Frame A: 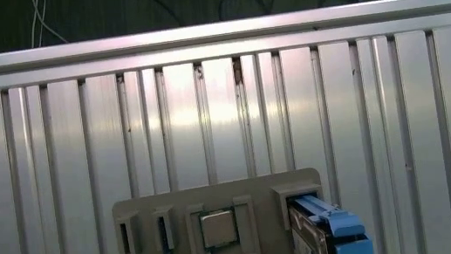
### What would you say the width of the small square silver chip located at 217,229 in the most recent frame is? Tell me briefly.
I'd say 0.032 m.

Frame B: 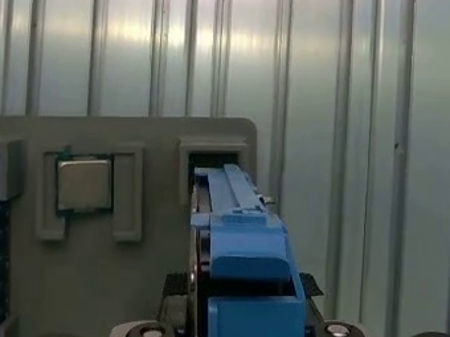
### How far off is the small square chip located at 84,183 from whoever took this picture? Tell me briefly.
Its depth is about 0.321 m.

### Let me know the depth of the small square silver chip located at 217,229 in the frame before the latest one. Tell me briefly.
Looks like 0.330 m.

